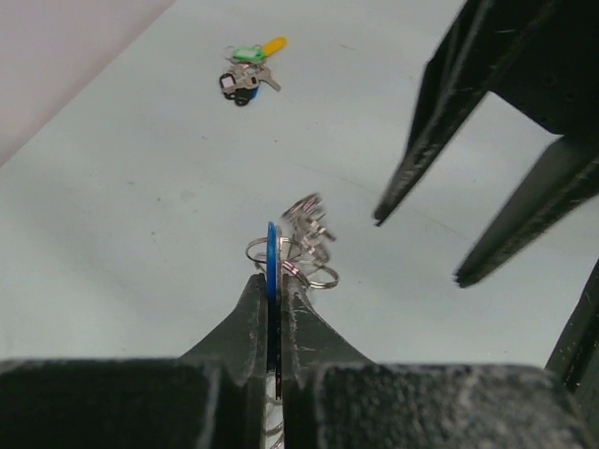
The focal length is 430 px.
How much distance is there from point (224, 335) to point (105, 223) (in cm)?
49.4

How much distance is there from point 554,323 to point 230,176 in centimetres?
38.9

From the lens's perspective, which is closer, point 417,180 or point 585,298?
point 417,180

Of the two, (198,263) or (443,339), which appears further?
(198,263)

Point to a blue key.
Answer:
(271, 251)

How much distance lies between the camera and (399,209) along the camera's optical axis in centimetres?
48.9

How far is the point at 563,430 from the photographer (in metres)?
0.031

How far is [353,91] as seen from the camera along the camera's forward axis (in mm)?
572

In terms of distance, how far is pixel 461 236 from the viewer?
46.7 centimetres

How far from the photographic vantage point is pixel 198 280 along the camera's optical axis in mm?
478

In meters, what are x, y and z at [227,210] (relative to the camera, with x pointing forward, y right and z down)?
(0.515, -0.089, -0.017)

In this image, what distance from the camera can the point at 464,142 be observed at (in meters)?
0.518

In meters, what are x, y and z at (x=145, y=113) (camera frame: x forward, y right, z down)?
(0.601, -0.222, -0.159)

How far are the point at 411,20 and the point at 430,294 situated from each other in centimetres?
40.7

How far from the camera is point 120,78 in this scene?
0.637m

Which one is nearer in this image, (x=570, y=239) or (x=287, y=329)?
(x=287, y=329)

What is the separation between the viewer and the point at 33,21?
541mm

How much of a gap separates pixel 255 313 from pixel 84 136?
0.595m
